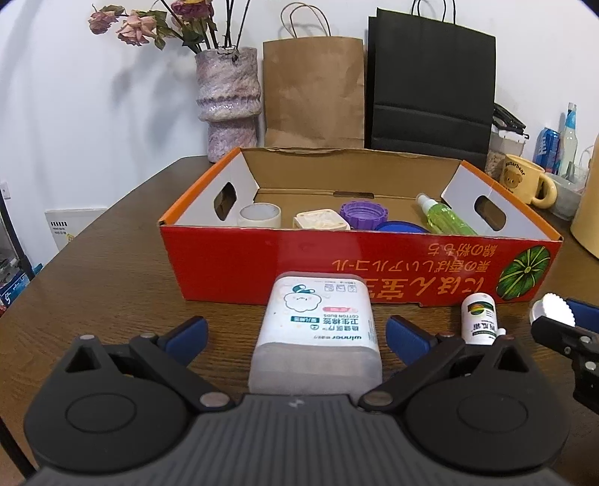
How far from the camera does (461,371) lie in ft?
0.263

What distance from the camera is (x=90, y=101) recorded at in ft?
1.884

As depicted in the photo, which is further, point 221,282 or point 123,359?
point 221,282

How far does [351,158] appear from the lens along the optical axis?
1.206 feet

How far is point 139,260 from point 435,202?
357 millimetres

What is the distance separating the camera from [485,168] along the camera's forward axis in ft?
1.615

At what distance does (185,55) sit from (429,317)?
71.8 cm

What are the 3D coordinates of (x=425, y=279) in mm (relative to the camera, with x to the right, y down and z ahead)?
(93, 22, 188)

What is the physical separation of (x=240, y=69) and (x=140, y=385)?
1.773 feet

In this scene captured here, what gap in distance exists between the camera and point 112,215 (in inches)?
14.27

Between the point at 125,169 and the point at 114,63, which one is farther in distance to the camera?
the point at 125,169

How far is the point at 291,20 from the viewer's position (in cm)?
44.7

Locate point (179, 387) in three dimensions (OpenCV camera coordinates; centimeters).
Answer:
(-3.1, 3.6, 6.2)

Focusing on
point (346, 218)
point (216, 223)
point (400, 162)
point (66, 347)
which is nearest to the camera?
point (66, 347)

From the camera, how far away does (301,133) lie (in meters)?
0.541

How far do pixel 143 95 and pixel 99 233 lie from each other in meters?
0.481

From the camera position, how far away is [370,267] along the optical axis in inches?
7.21

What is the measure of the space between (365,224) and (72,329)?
1.009 ft

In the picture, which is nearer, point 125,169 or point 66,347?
point 66,347

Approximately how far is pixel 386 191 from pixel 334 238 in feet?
0.842

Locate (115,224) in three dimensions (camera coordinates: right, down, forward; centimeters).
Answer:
(-26.1, -3.5, 33.8)

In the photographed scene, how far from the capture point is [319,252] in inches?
6.99

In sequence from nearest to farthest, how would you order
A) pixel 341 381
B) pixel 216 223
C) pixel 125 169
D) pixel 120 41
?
pixel 341 381 < pixel 216 223 < pixel 120 41 < pixel 125 169
